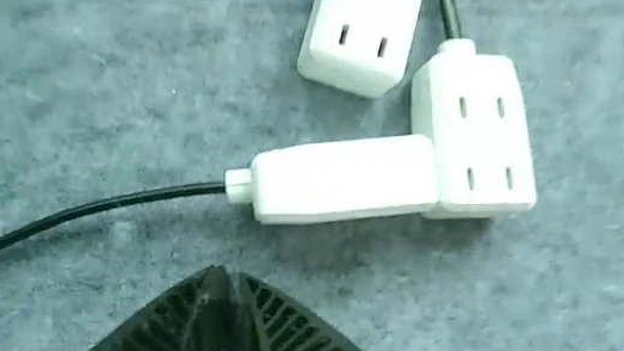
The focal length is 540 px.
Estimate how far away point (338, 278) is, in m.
0.17
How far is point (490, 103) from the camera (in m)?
0.16
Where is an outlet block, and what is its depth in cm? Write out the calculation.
Location: (474, 135)
Edge pixels: (454, 38), (484, 216)
Span in pixels = √((484 - 454)² + (216 - 38)²) = 181 px
Physical span ≈ 5.7 cm
Depth = focal length · physical span / span in pixels = 540 · 5.7 / 181 = 17.0 cm
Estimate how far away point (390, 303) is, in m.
0.17
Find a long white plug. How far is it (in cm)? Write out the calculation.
Location: (343, 179)
Edge pixels: (227, 191), (433, 172)
Span in pixels = √((433 - 227)² + (191 - 172)²) = 207 px
Physical span ≈ 5.6 cm
Depth = focal length · physical span / span in pixels = 540 · 5.6 / 207 = 14.6 cm
